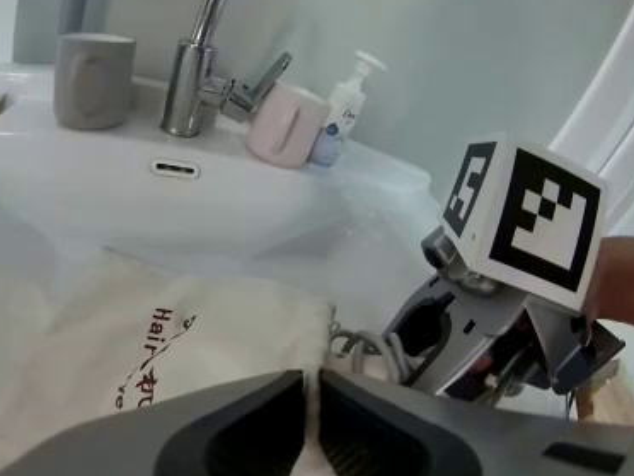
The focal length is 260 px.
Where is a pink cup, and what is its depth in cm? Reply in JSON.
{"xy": [287, 125], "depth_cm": 27.4}
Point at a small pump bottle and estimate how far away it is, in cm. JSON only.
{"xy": [341, 106], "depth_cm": 32.0}
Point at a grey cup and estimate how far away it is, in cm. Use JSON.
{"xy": [94, 77], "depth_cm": 17.3}
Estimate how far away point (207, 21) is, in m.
0.20
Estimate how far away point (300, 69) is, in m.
0.43
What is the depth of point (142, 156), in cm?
24.3
